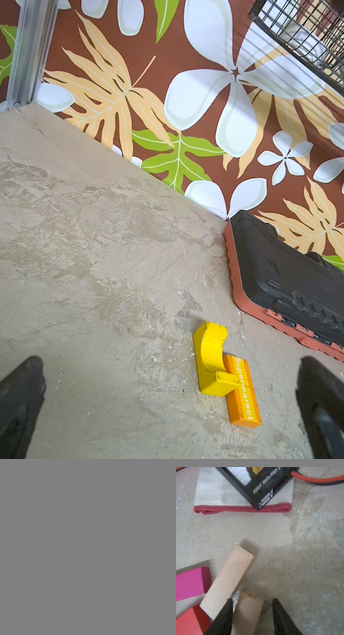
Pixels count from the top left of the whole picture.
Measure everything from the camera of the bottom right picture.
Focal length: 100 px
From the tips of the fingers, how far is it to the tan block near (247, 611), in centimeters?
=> 0.7
